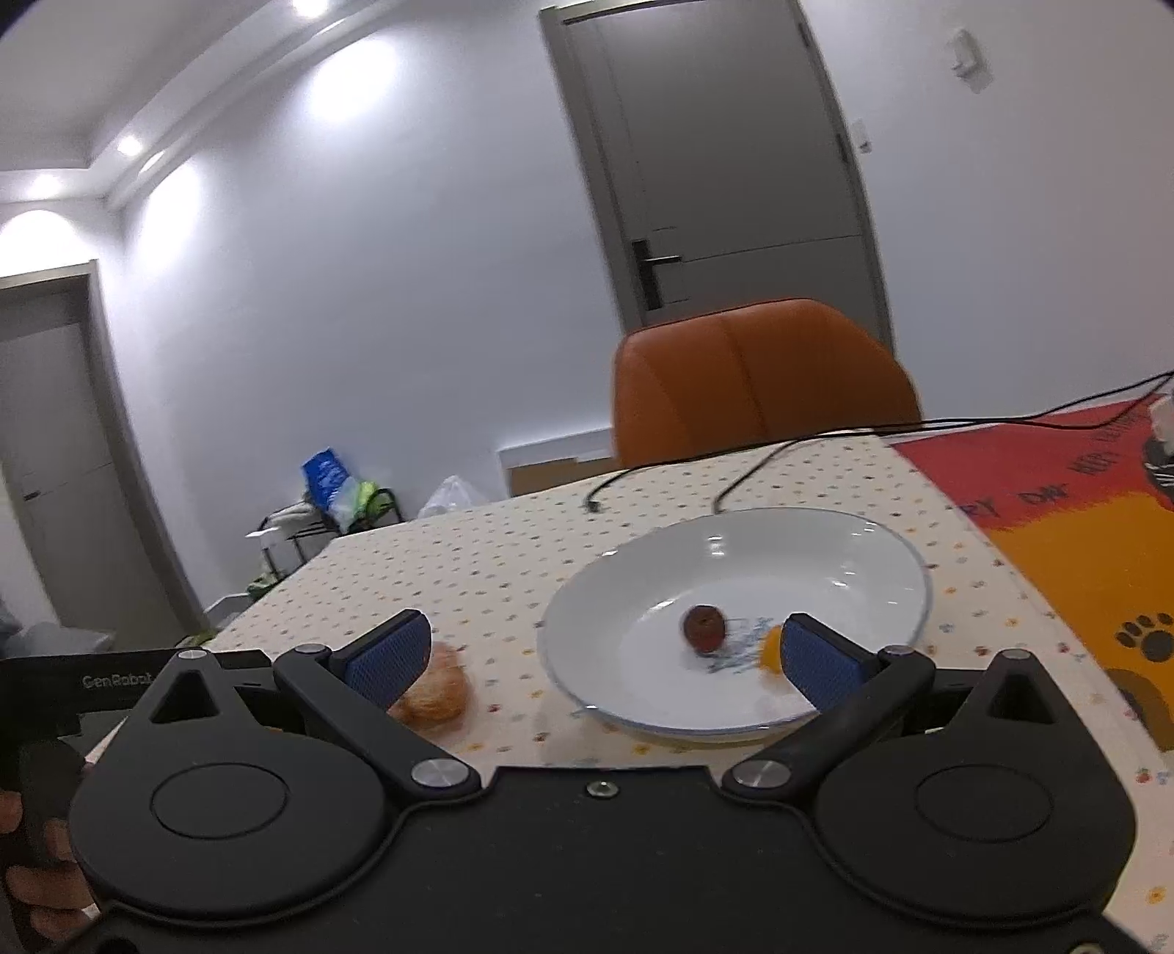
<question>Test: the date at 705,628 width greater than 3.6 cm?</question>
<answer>no</answer>
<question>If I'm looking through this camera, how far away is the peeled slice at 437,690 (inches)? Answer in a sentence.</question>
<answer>The range from the camera to the peeled slice at 437,690 is 11.3 in.</answer>
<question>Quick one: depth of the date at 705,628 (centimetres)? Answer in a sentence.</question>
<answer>The distance from the camera to the date at 705,628 is 28.9 cm.</answer>
